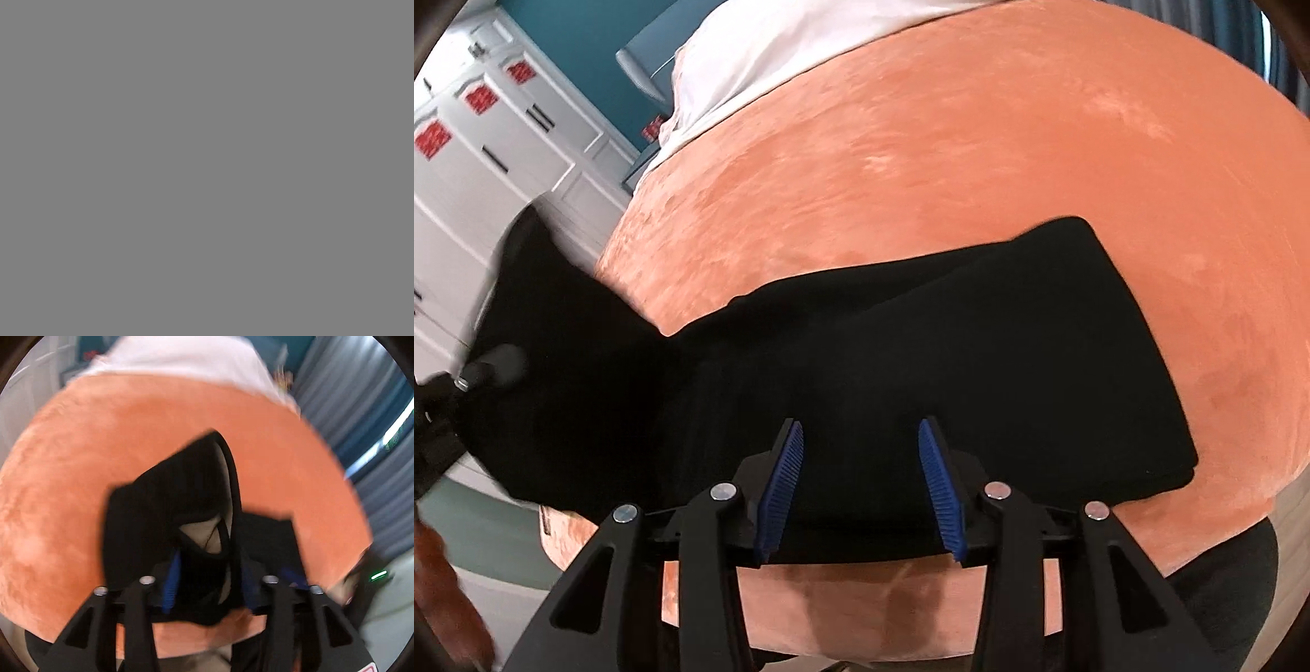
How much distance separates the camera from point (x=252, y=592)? Approx. 71 millimeters
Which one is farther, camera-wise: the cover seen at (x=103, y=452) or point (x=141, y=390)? Point (x=141, y=390)
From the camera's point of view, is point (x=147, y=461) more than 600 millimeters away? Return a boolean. False
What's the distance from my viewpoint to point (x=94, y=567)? Approx. 188 millimeters
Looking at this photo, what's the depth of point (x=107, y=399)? Approx. 380 millimeters
